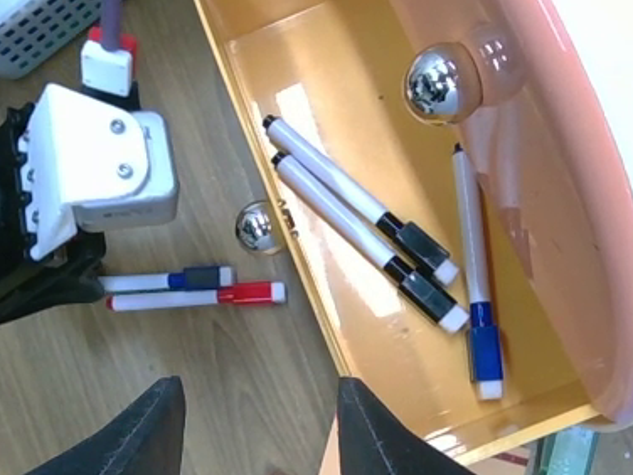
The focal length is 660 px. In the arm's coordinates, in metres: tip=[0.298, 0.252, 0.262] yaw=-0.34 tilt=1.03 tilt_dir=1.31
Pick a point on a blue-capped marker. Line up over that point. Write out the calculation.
Blue-capped marker: pixel (485, 341)
Where the gripper would land: (330, 403)
Gap right in the picture ≈ 0.072 m
Gap up in the picture ≈ 0.023 m
Picture right, in the arm's axes = (cos(yaw), sin(yaw)) = (cos(-0.34), sin(-0.34)) = (0.943, -0.333)
Picture up, in the arm's axes = (-sin(yaw), cos(yaw)) = (0.333, 0.943)
Move = gap right · picture right + gap up · picture up = 0.072 · (0.943, -0.333) + 0.023 · (0.333, 0.943) = (0.076, -0.002) m
New position = tip + move = (0.298, 0.252) + (0.076, -0.002) = (0.374, 0.250) m
Length of the move = √(0.076² + (-0.002)²) = 0.076 m
Lined up to begin with (within 0.02 m)? 0.076 ≥ 0.02, so no
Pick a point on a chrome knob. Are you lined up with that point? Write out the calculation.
Chrome knob: pixel (443, 91)
Where the gripper would land: (330, 403)
Gap right in the picture ≈ 0.048 m
Gap up in the picture ≈ 0.084 m
Picture right, in the arm's axes = (cos(yaw), sin(yaw)) = (cos(-0.34), sin(-0.34)) = (0.943, -0.333)
Picture up, in the arm's axes = (-sin(yaw), cos(yaw)) = (0.333, 0.943)
Move = gap right · picture right + gap up · picture up = 0.048 · (0.943, -0.333) + 0.084 · (0.333, 0.943) = (0.073, 0.063) m
New position = tip + move = (0.298, 0.252) + (0.073, 0.063) = (0.371, 0.315) m
Length of the move = √(0.073² + 0.063²) = 0.096 m
Lined up (within 0.02 m)? 0.096 ≥ 0.02, so no
